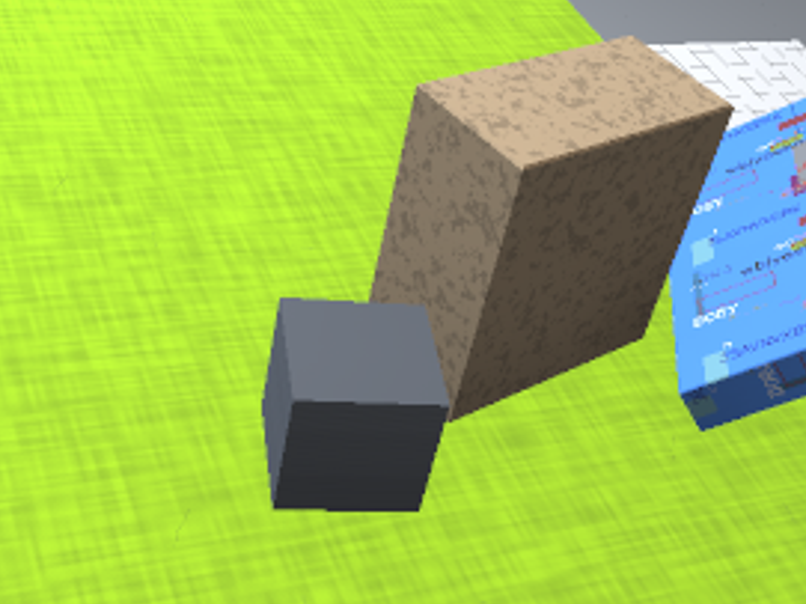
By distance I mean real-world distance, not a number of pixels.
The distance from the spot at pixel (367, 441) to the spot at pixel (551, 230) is 8 cm.
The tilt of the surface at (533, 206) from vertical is 0°.
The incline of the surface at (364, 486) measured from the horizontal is 90°.
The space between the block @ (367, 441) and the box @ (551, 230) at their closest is 1 cm.
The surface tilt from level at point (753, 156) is 42°.
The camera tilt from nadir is 53°.
